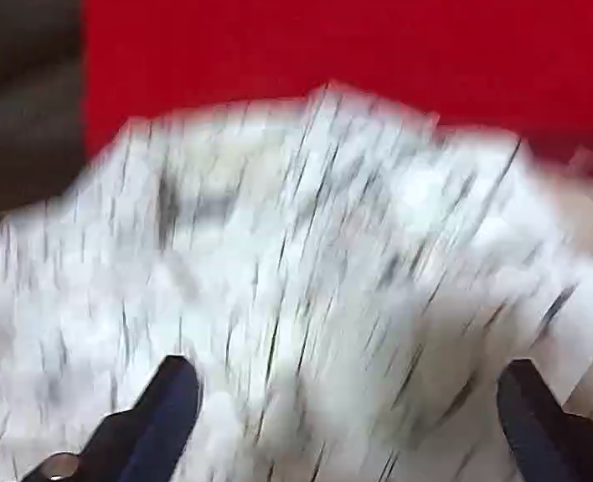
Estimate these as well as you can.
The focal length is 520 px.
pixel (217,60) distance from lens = 35.8 centimeters.
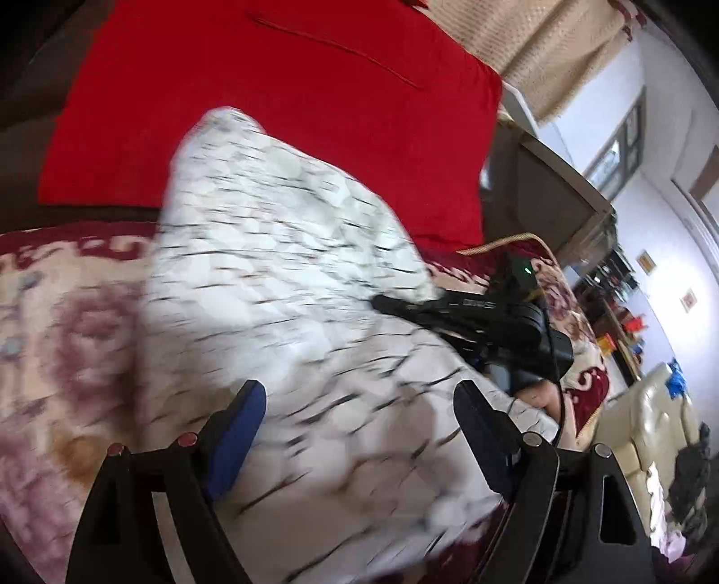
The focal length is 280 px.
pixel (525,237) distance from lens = 64.6 centimeters.
